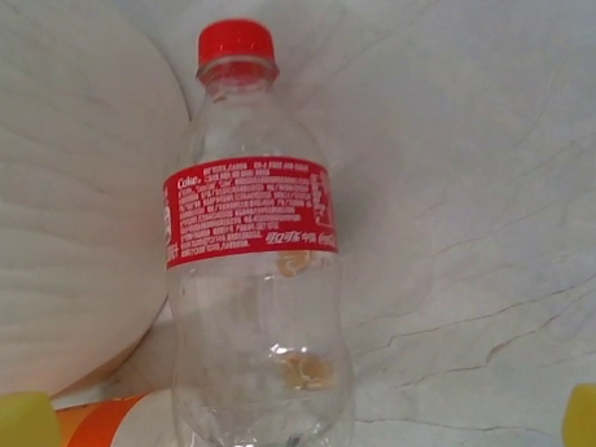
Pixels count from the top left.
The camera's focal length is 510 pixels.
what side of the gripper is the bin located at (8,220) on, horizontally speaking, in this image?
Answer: left
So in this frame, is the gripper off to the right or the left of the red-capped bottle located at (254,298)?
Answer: right
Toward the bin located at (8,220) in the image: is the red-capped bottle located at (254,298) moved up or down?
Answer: up
